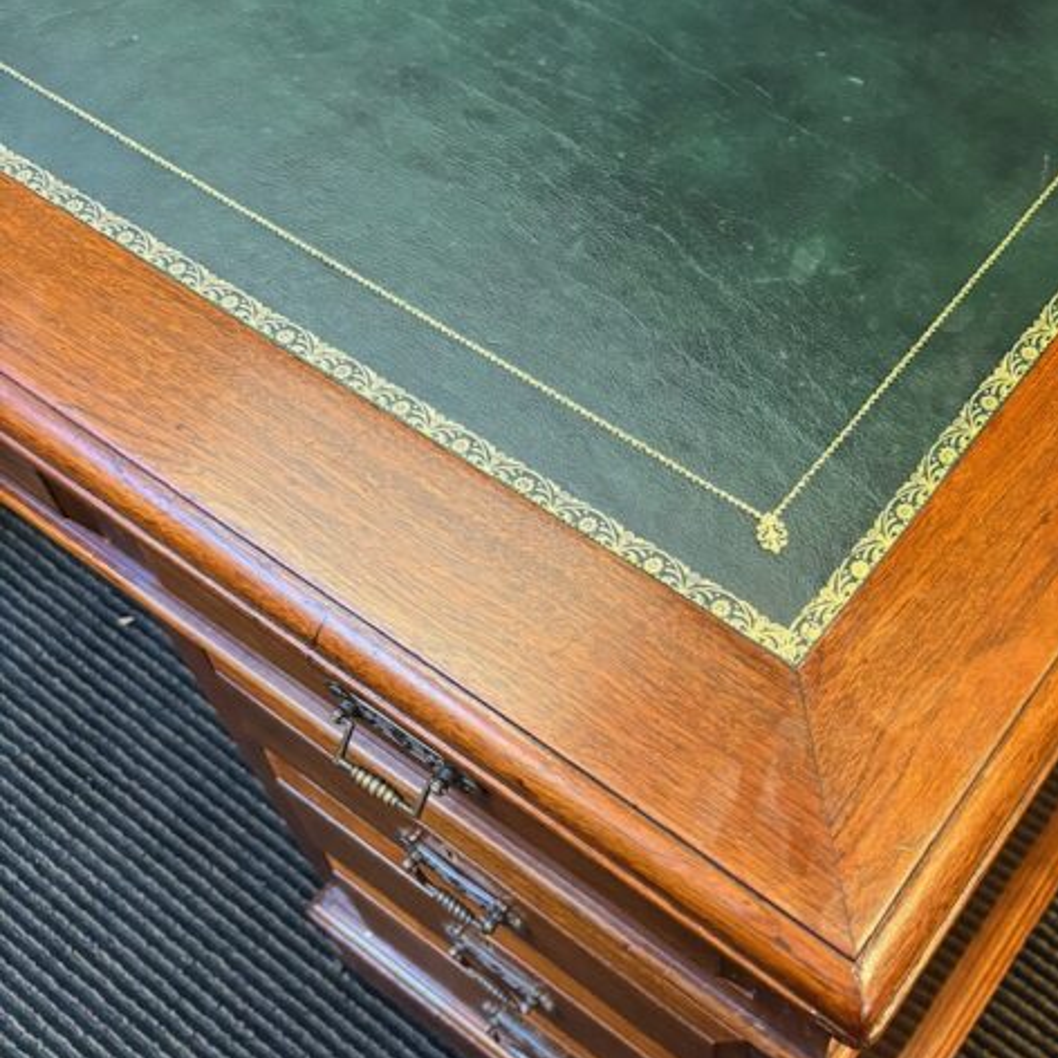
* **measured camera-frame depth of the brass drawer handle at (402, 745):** 111.1cm.
